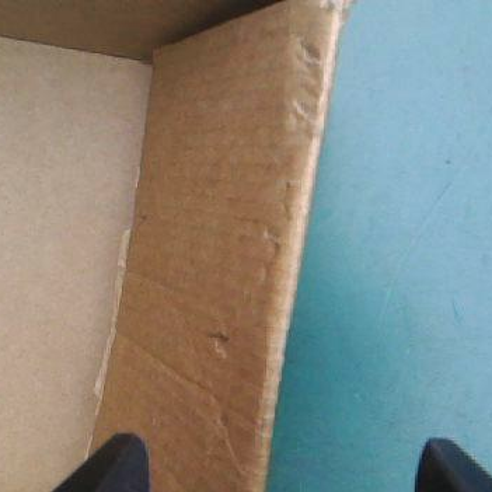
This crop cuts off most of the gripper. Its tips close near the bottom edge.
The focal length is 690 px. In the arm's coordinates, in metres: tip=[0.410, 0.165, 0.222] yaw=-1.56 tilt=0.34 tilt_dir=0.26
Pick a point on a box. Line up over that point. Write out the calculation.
Box: at (14, 325)
Going straight down, the gripper lands at: (307, 382)
Offset right in the picture ≈ -0.106 m
Offset up in the picture ≈ 0.018 m
Picture right, in the arm's axes = (cos(yaw), sin(yaw)) = (cos(-1.56), sin(-1.56)) = (0.011, -1.000)
Picture up, in the arm's axes = (-sin(yaw), cos(yaw)) = (1.000, 0.011)
Move = offset right × picture right + offset up × picture up = -0.106 × (0.011, -1.000) + 0.018 × (1.000, 0.011) = (0.017, 0.106) m
Target = tip + move = (0.410, 0.165) + (0.017, 0.106) = (0.427, 0.271) m
Length of the move = √(0.017² + 0.106²) = 0.107 m
Lined up before the move (within 0.02 m)? 0.107 ≥ 0.02, so no
